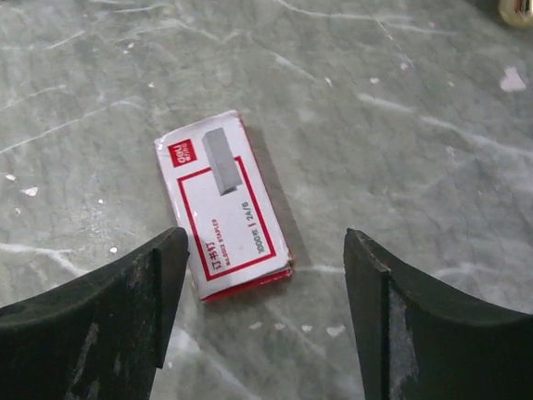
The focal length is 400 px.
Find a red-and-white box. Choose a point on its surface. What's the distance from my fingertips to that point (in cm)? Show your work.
Where the fingertips would meet: at (264, 240), depth ≈ 14.9 cm
Red-and-white box: at (241, 256), depth ≈ 14.8 cm
Forward = object depth − fingertip depth = 14.8 − 14.9 = -0.1 cm
Right of the fingertips ≈ -0.8 cm
Down from the fingertips ≈ 0.6 cm
Straight-line distance = √(forward² + right² + down²) = √((-0.1)² + (-0.8)² + 0.6²) = 1.0 cm
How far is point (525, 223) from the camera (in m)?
0.16
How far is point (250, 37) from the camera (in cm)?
19.7
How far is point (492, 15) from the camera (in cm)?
19.3
